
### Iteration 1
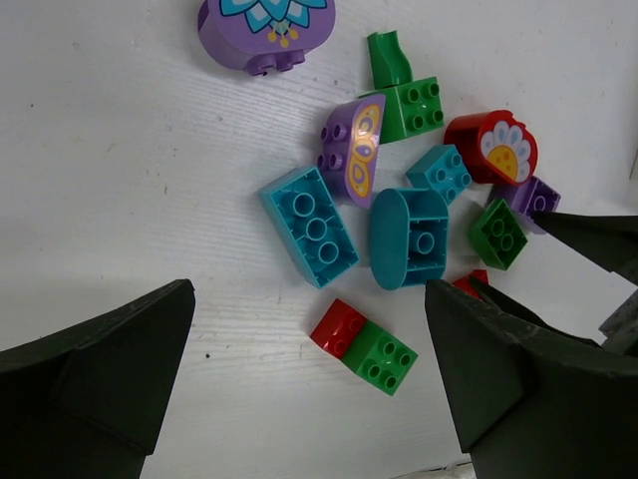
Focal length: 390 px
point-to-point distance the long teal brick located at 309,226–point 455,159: 4.4in
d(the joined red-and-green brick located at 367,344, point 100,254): 6.1in
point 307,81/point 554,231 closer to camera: Point 307,81

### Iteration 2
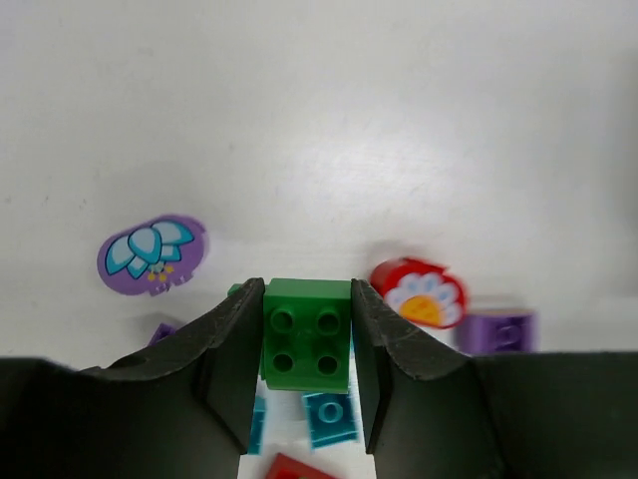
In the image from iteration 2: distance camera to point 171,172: 10.2in
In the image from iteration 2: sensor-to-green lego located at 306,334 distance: 5.4in

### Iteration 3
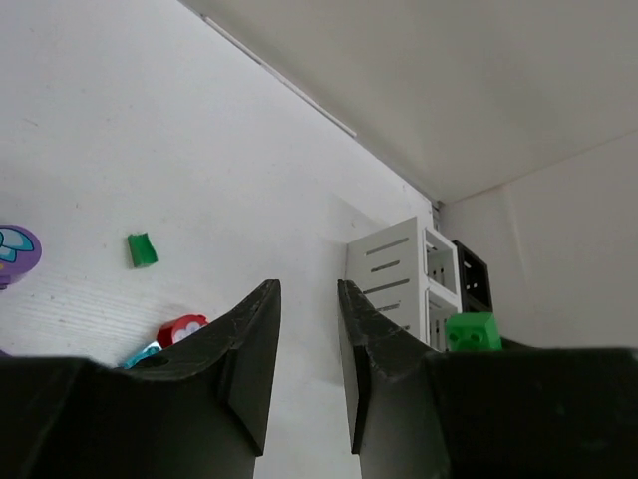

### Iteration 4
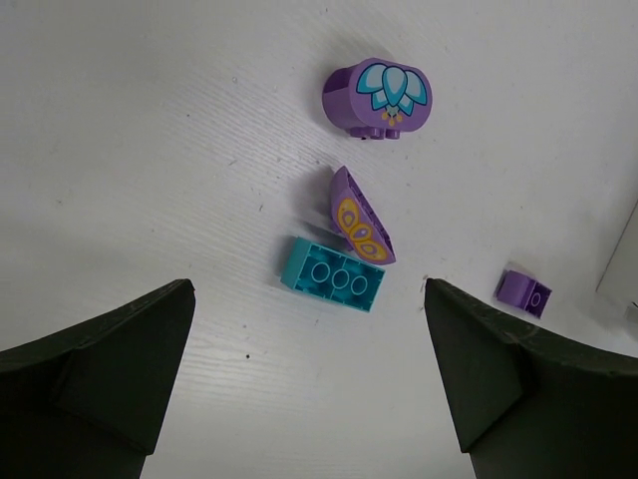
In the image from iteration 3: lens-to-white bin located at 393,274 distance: 20.4in
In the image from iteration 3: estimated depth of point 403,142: 30.7in

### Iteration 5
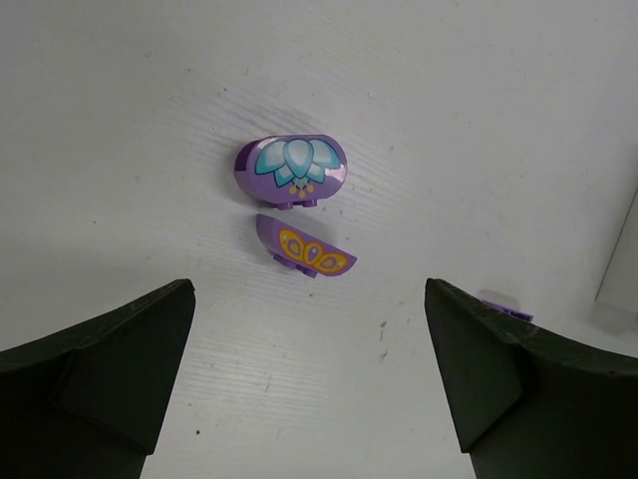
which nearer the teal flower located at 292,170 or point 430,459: The teal flower located at 292,170
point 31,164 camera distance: 7.8in
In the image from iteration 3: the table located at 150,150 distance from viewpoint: 16.3in
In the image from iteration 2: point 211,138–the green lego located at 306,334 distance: 6.9in
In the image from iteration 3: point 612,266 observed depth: 26.4in
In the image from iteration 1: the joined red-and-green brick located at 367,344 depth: 9.3in
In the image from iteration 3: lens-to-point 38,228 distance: 12.5in
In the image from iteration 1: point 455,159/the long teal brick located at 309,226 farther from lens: Point 455,159
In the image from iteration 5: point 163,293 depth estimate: 5.0in
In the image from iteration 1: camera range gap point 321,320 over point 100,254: 2.5in
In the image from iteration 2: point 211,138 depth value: 10.3in
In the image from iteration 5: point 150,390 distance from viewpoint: 4.5in
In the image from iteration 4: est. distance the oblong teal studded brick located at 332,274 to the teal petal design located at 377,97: 4.3in
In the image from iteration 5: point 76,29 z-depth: 7.8in
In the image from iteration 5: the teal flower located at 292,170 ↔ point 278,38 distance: 3.4in
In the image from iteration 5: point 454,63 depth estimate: 11.8in
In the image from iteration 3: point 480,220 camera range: 35.0in
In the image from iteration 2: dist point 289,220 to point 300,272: 1.4in
